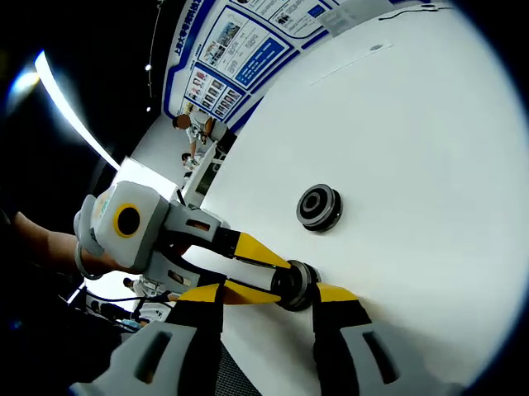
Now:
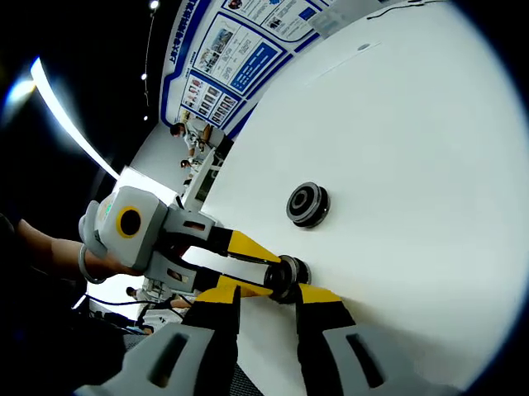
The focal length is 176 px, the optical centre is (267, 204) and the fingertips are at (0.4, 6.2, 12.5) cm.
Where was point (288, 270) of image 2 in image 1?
[297, 276]
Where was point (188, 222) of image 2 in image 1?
[191, 220]
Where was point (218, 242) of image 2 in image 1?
[224, 244]
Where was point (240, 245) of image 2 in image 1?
[247, 248]
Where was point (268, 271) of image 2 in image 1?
[275, 276]
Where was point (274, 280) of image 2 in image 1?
[282, 285]
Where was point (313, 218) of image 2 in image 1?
[326, 222]
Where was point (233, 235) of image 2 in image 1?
[240, 237]
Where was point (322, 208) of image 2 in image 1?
[335, 212]
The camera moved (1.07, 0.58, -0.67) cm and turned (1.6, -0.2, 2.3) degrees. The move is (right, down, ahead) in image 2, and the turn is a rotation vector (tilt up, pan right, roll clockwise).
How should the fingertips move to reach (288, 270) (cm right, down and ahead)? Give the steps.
Same point in image 1: (297, 276)
Lens distortion: too large to triangulate
Estimated depth ≈ 13.3 cm
Right of the camera ≈ 1.6 cm
Down from the camera ≈ 5.3 cm
Offset = (right, down, depth) - fingertips = (1.6, 5.3, 13.3) - (0.4, 6.2, 12.5) = (1.2, -0.9, 0.8) cm
Is that point where the fingertips would close? maybe
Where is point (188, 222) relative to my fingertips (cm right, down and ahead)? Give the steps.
Same point in image 1: (191, 220)
Lens distortion: small
Without the rotation = (191, 220) rotated by (-1.6, 0.2, -2.3) degrees = (192, 228)
Parallax in y = 228 - 222 = 6 px, too small to triangulate
Estimated depth ≈ 15.9 cm
Right of the camera ≈ -7.7 cm
Down from the camera ≈ 1.8 cm
Offset = (right, down, depth) - fingertips = (-7.7, 1.8, 15.9) - (0.4, 6.2, 12.5) = (-8.1, -4.4, 3.4) cm
Is that point where the fingertips would close? no
